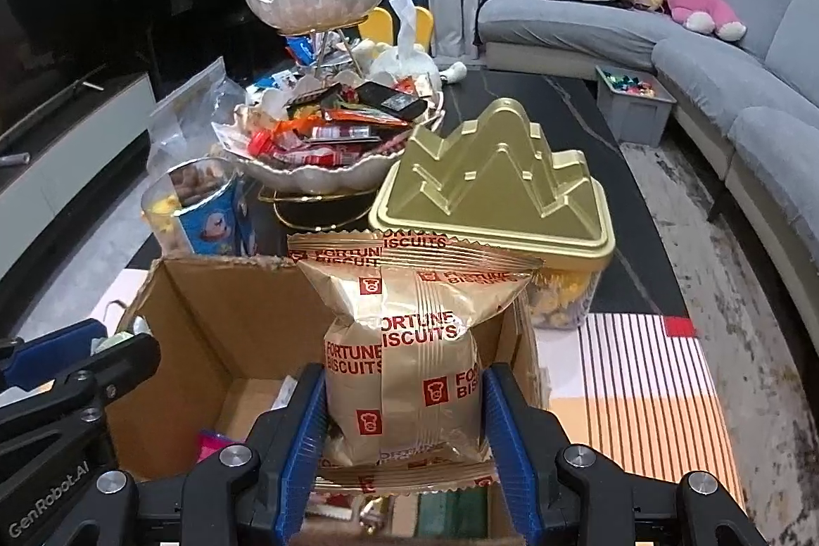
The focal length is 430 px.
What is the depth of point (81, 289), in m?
1.059
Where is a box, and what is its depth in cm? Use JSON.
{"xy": [237, 326], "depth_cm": 30.1}
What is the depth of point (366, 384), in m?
0.096
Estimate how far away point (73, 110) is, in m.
1.185
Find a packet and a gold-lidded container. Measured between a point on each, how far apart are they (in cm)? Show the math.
Packet: at (409, 297), depth ≈ 10.0 cm
Gold-lidded container: at (491, 183), depth ≈ 32.8 cm
Gap in the image plane ≈ 9.3 cm
Depth gap = 32.8 - 10.0 = 22.8 cm
Total distance = sqrt(gap in the image plane^2 + depth gap^2) = sqrt(9.3^2 + 22.8^2) = 24.6 cm
